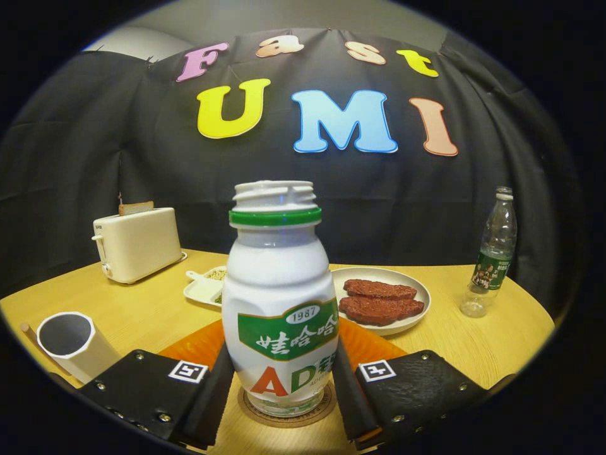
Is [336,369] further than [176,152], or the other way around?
[176,152]

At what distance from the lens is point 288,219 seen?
0.078 metres

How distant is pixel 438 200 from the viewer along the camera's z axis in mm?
607

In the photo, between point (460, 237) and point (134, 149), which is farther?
point (134, 149)

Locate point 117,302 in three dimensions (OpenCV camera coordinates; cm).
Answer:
(-37.2, 17.1, 26.2)

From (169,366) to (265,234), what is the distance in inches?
3.21

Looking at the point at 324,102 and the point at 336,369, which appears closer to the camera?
the point at 336,369

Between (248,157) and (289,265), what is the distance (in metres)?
0.704

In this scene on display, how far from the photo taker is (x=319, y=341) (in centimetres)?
8.3

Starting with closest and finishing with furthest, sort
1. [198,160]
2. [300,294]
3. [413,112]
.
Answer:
[300,294]
[413,112]
[198,160]

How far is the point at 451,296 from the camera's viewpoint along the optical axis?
0.305 meters

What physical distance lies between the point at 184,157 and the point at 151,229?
0.461m

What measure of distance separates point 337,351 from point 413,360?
4.4 centimetres

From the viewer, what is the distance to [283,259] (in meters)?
0.080

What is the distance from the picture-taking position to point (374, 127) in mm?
600

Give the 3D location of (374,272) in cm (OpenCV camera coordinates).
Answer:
(14.5, 10.0, 38.9)

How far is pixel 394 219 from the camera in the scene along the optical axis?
0.644m

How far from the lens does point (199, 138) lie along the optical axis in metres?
0.699

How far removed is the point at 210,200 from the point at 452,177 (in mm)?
911

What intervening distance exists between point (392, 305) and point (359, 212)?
431 millimetres

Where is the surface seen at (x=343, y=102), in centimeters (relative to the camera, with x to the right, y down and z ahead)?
(15.5, -50.9, 59.7)

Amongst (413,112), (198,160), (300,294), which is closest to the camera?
(300,294)

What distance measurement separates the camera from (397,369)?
2.44 inches
